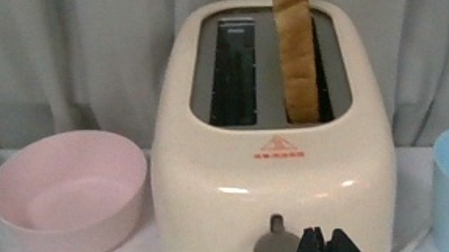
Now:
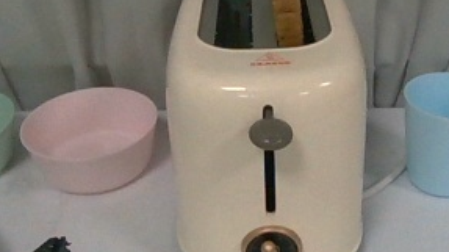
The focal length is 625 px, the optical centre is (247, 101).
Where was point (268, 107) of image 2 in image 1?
[276, 216]
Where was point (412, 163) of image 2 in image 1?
[439, 227]
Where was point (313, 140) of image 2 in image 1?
hidden
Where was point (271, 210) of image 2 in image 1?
out of view
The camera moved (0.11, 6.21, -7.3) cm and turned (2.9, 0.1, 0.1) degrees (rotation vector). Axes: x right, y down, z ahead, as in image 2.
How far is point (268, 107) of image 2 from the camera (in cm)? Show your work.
In image 1: (276, 216)
Lens distortion: small
Corrected for the turn = (276, 216) rotated by (-2.9, -0.1, -0.1) degrees = (275, 249)
Parallax in y = 249 − 107 = 142 px
Pixels from centre = 249 − 101 = 148 px
Depth = (focal length × move down − pixels from centre × move ahead) / parallax = (625 × 6.21 − 148 × (-7.3)) / 142 = (3881.25 − (-1080.4)) / 142 = 4961.65 / 142 = 34.9 cm
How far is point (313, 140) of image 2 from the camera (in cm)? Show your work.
In image 1: hidden, so can't triangulate
Depth by eye ≈ 36.4 cm
